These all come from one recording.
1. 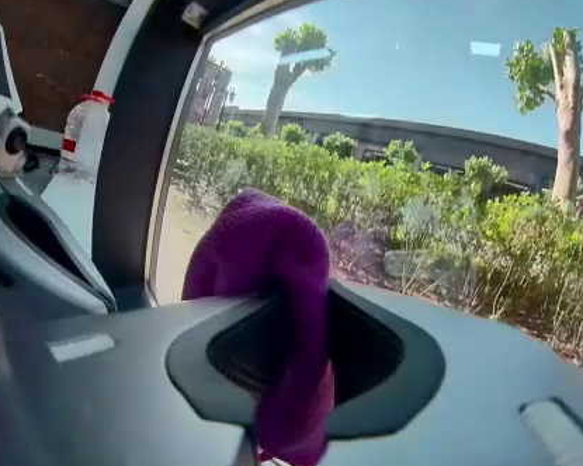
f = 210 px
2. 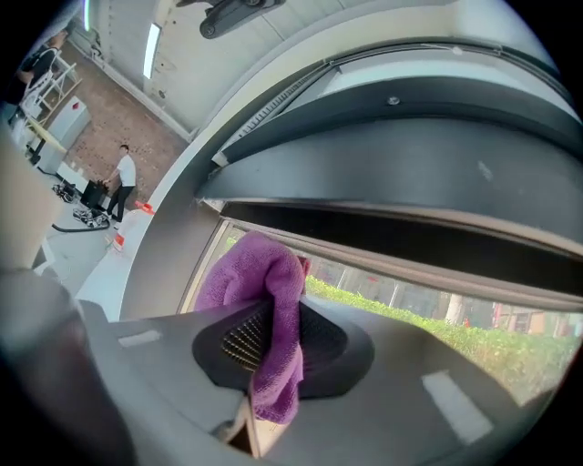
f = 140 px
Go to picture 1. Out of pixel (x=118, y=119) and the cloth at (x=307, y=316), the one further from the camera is pixel (x=118, y=119).
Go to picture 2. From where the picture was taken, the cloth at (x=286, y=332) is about 9.4 centimeters away.
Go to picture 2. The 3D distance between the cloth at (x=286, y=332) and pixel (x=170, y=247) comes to 23.3 centimeters.
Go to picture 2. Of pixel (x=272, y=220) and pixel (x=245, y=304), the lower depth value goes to pixel (x=245, y=304).
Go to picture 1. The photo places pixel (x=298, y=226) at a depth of 9.7 centimeters.
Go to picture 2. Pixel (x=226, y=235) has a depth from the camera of 26.5 centimeters.
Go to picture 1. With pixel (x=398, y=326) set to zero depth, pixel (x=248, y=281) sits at 3.4 centimeters.
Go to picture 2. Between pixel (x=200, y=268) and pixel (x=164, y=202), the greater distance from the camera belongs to pixel (x=200, y=268).
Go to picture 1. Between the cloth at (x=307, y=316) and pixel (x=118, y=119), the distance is 44.3 centimeters.
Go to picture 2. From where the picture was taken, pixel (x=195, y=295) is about 23.0 centimeters away.
